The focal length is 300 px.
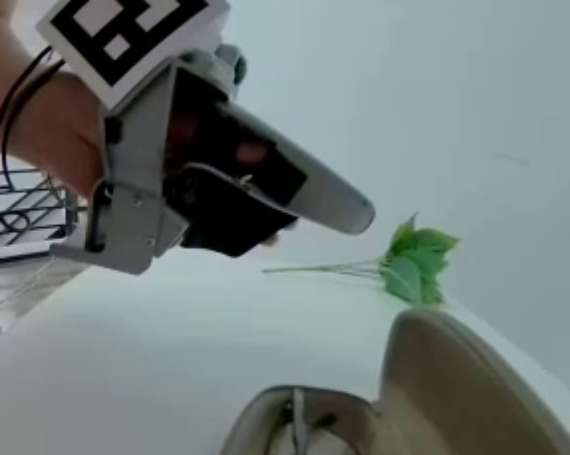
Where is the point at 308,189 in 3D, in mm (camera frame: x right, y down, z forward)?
(12, -20, 161)

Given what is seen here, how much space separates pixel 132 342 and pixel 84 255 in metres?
0.101

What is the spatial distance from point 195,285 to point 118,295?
3.83 inches

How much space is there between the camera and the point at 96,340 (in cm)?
21.1

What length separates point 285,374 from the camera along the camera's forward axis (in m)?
0.209

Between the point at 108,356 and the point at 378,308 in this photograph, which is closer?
the point at 108,356

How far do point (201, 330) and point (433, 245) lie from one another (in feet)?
1.223

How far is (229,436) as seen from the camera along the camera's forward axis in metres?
0.133

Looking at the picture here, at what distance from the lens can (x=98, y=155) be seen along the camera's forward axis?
151 millimetres

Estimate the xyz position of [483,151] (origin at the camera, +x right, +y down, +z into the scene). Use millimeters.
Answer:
(428, -190, 615)

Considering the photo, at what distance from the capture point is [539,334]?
482 mm

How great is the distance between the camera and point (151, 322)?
0.837 feet

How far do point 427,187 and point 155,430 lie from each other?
729 mm

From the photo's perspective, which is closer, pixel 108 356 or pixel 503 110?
pixel 108 356

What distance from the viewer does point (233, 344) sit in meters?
0.241

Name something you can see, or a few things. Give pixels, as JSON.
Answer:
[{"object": "dark-framed glasses", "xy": [294, 428]}]

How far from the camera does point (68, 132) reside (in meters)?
0.145
